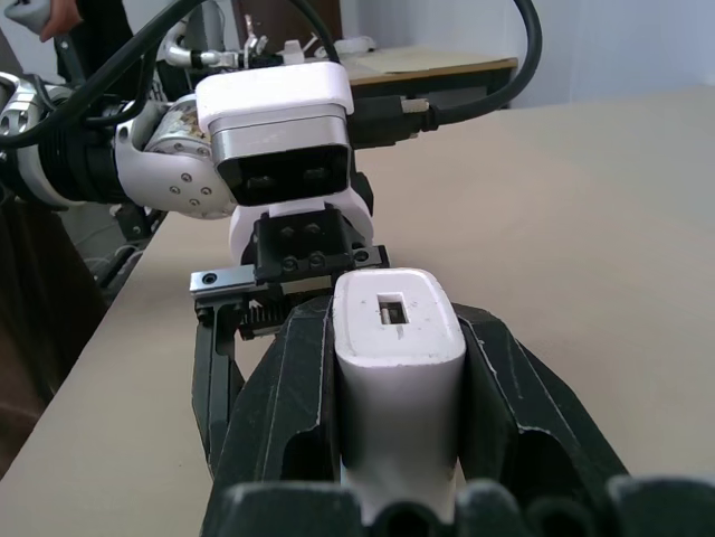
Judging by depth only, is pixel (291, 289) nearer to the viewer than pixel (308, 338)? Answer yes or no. no
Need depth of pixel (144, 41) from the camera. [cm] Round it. around 15 cm
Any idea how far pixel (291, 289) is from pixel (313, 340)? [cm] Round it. around 10 cm
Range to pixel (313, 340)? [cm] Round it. around 7 cm
